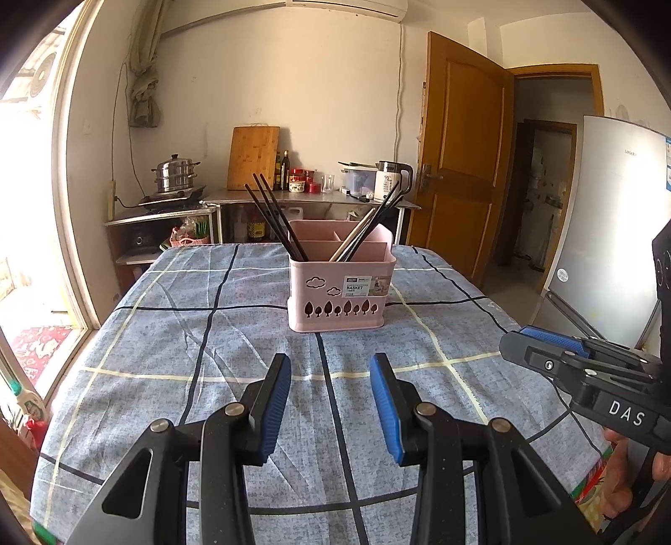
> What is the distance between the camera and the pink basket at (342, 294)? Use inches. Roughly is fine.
Its depth is about 14 in.
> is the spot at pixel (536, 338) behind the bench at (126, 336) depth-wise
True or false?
False
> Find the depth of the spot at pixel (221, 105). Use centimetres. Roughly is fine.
About 125 cm.
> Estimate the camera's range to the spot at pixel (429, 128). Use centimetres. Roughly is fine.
Close to 124 cm.
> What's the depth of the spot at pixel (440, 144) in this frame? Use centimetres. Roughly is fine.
I'd say 129 cm.
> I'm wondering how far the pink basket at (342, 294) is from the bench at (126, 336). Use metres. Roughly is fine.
I'd say 0.35 m.
